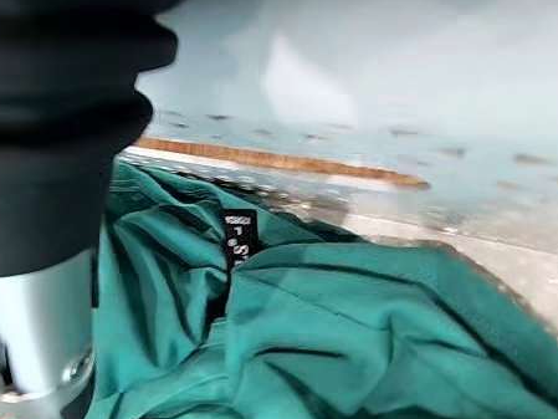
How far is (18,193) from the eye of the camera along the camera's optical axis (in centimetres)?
6.1

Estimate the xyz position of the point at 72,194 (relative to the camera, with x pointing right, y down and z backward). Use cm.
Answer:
(-3.8, -0.3, -6.9)

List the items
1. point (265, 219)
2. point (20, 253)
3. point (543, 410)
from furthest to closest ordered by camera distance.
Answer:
1. point (265, 219)
2. point (543, 410)
3. point (20, 253)

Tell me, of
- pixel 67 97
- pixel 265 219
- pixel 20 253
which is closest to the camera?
pixel 67 97

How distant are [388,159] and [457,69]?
1.79 inches

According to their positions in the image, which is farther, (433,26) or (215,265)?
(215,265)

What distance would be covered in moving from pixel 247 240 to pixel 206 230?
0.026m

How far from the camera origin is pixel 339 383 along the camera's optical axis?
0.574 ft

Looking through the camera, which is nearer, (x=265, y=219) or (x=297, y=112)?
(x=297, y=112)

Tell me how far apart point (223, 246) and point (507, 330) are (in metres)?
0.138

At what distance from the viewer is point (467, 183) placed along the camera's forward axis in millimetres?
118

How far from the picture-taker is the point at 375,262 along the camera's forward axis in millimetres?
195

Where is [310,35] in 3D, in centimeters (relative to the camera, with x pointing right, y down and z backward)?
(0.6, -3.3, -7.6)

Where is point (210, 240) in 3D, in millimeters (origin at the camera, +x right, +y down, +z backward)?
(-40, 18, -224)

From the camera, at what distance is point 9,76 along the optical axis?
0.055 metres

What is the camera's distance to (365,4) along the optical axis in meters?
0.066

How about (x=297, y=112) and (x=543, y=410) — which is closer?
(x=297, y=112)

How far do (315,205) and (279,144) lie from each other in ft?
0.202

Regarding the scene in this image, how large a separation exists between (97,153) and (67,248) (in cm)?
3.3

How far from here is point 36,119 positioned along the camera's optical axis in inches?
2.26

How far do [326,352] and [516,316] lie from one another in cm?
8.5

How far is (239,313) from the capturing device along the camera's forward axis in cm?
19.0

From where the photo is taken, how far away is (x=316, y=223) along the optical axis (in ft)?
0.678
